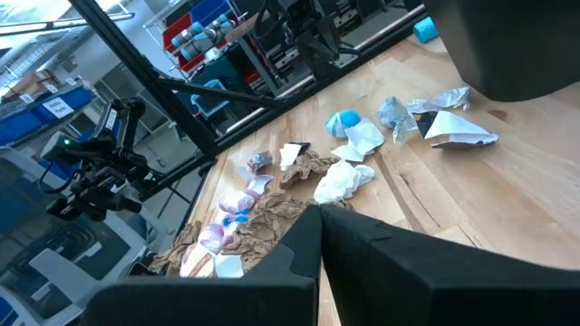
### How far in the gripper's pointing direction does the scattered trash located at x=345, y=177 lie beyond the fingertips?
approx. 22.1 cm

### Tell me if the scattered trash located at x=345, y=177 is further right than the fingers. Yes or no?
yes

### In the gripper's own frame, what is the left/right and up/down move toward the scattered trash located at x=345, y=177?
5.1 cm right, 7.7 cm down

